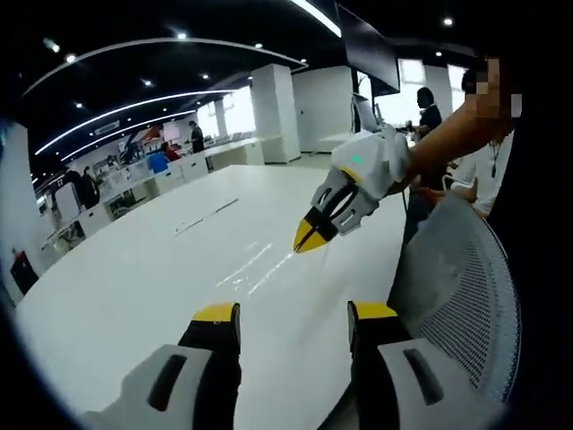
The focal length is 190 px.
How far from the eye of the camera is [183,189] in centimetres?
97.7

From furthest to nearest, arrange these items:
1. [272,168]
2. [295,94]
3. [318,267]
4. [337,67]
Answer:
[295,94] → [337,67] → [272,168] → [318,267]

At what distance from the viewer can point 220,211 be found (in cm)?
63.3

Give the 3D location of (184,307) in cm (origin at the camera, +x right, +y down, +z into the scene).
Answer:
(-19.9, 17.2, 28.2)

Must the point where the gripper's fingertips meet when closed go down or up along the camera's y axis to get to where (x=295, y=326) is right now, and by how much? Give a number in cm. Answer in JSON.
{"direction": "down", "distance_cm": 11.5}

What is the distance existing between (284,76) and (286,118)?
1.141 meters

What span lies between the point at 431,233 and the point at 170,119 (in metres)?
6.781

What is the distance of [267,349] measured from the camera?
215 millimetres

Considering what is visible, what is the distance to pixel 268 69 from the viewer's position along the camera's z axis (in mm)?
3411

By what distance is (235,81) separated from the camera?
4199 mm

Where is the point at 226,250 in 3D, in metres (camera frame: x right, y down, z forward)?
(-0.159, 0.084, 0.435)

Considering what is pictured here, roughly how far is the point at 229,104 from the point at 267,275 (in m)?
5.878

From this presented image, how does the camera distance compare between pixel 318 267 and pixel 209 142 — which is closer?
pixel 318 267

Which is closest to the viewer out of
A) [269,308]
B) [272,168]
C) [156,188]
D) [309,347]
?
[309,347]

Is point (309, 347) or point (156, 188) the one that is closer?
point (309, 347)

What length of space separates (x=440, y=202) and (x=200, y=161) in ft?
8.389

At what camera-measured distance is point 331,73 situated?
3798 millimetres

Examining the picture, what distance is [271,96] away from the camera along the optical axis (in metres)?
3.668

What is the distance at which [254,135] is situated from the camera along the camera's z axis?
14.307 feet

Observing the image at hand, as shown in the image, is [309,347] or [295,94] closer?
[309,347]

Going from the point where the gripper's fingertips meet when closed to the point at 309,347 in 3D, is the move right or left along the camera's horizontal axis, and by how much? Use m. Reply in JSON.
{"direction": "right", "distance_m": 0.027}

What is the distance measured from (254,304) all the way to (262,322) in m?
0.042

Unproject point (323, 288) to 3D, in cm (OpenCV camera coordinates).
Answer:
(5.6, 12.7, 30.8)

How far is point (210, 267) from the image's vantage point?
0.383 metres

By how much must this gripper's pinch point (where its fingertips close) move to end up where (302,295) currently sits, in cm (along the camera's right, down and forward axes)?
(2.0, 8.4, 17.7)

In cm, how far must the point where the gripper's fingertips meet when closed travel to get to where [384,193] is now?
14.9

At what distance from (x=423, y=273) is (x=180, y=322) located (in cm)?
42.6
